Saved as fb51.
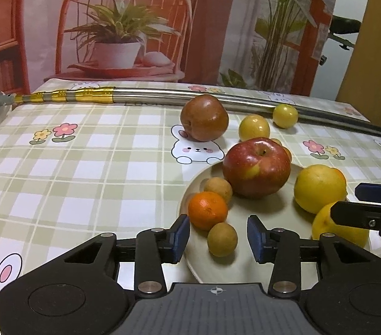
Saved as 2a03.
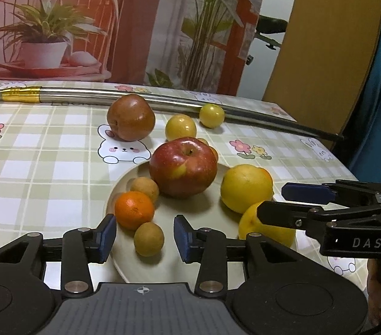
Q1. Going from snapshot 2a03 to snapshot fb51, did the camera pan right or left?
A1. left

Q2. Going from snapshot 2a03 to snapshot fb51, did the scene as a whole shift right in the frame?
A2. yes

